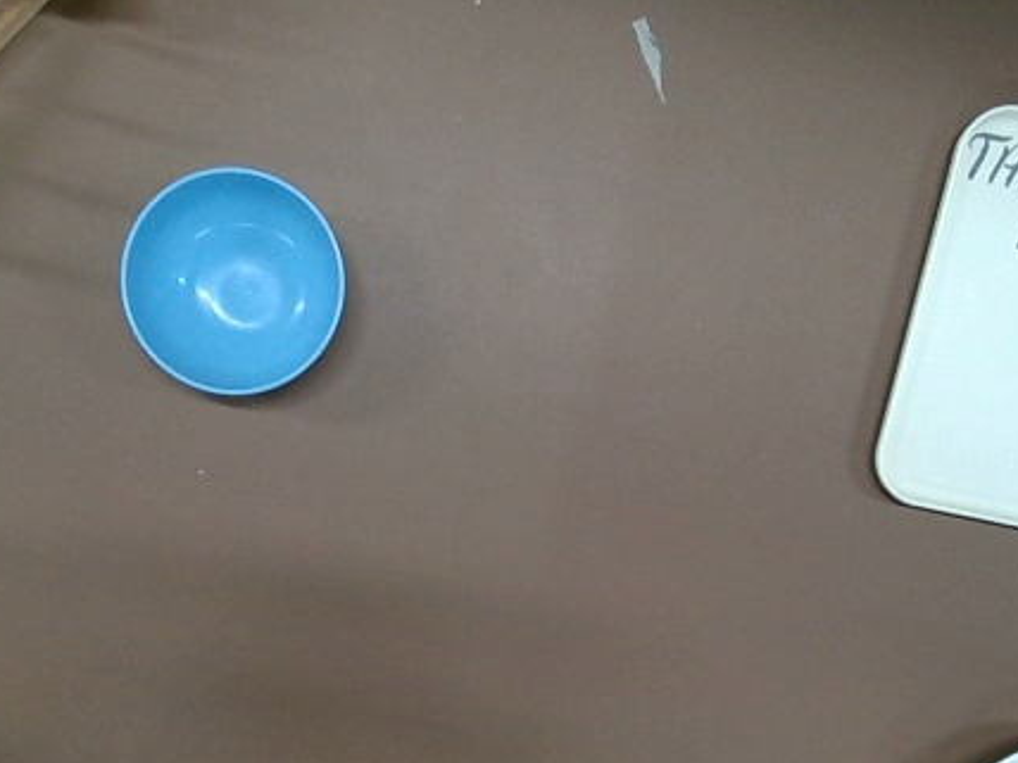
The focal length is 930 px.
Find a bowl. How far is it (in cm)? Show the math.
Pixel: (229, 260)
Opposite edges: (233, 167), (233, 395)
Apparent span = 395 - 167 = 228 px
Real span ≈ 13.7 cm
Depth = focal length × real span / apparent span = 930 × 13.7 / 228 = 55.9 cm
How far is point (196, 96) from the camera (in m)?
0.584
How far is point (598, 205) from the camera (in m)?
0.596
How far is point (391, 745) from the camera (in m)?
0.642
